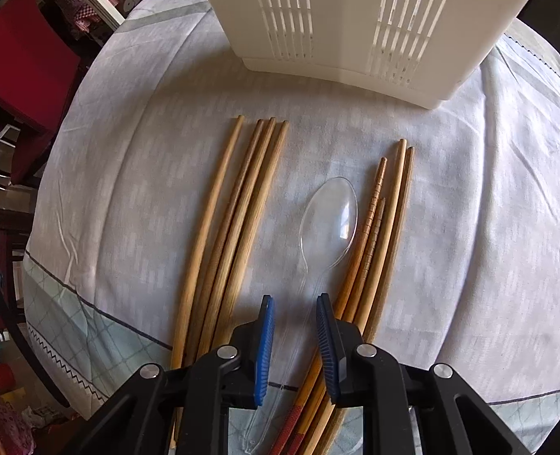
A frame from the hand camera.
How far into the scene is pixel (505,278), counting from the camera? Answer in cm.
That's 10.7 cm.
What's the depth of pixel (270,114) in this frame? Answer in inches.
About 5.5 in from the camera.
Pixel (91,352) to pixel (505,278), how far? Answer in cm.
roughly 30.5 cm
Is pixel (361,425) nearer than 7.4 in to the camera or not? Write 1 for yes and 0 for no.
1
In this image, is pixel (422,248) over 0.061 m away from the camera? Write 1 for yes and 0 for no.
1
